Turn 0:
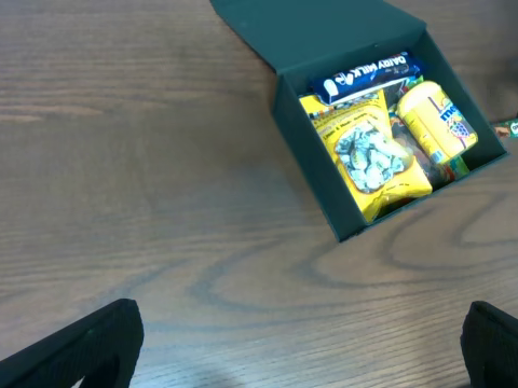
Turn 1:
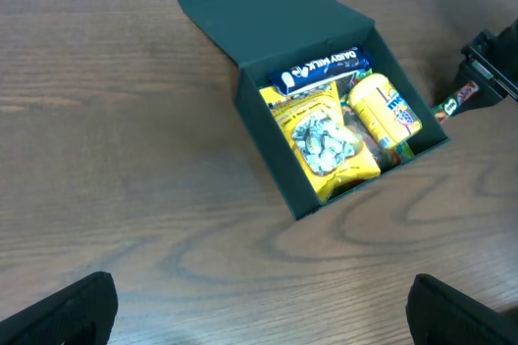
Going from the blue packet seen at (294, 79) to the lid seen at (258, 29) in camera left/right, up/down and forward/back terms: 4.6 centimetres to the left, 9.5 centimetres up and 6.5 centimetres forward.
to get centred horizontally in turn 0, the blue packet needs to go left.
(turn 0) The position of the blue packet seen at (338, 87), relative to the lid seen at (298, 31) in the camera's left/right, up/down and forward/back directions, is 4.6 centimetres to the right, 9.4 centimetres down and 6.3 centimetres back.
